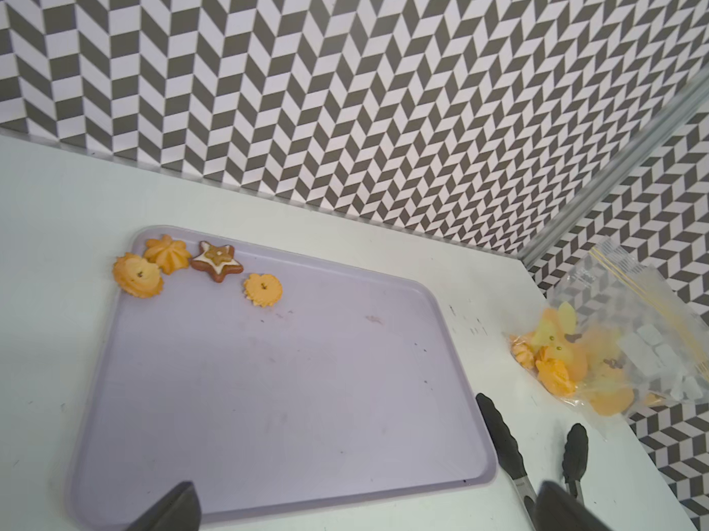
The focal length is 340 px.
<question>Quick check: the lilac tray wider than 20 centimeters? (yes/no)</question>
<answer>Yes.</answer>
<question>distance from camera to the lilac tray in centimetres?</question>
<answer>33.5 centimeters.</answer>
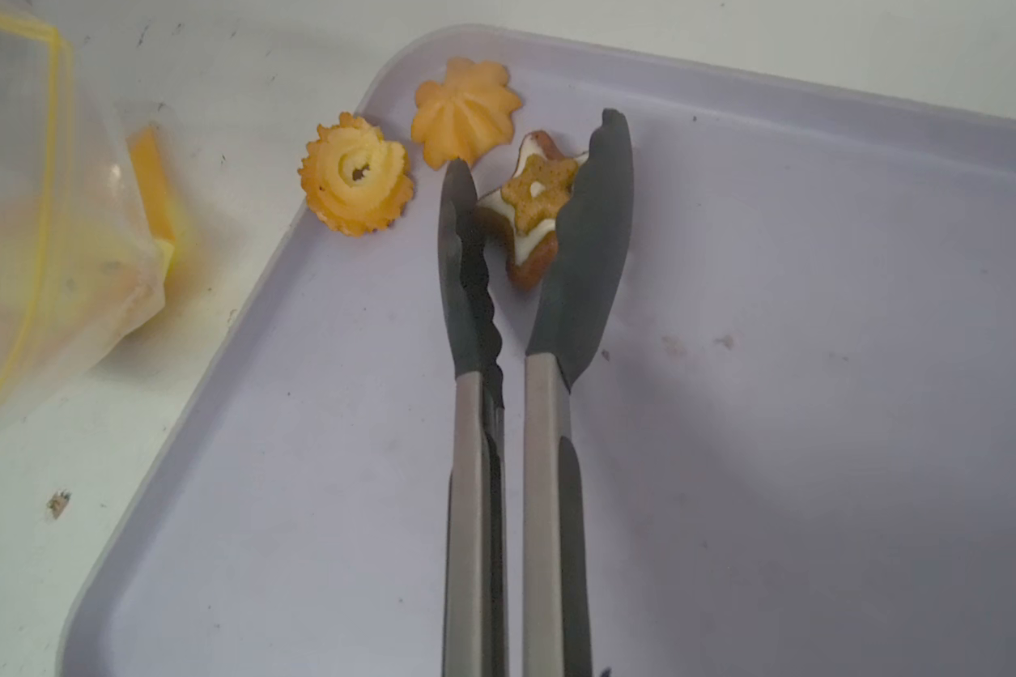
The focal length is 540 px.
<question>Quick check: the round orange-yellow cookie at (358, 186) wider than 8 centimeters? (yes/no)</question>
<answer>No.</answer>
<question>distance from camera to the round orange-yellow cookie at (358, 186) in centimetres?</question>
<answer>20.7 centimeters.</answer>
